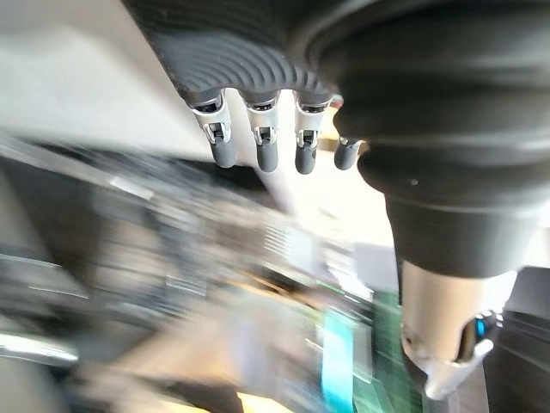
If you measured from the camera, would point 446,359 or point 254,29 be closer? Point 254,29
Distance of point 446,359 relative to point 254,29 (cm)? 10.9 cm
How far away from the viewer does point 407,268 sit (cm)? 7.9 cm
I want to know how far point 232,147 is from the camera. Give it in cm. 16.9 cm
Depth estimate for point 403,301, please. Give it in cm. 8.9 cm
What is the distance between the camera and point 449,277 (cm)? 6.9 cm
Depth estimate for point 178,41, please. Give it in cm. 7.1 cm
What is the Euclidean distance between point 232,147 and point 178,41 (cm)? 9.8 cm
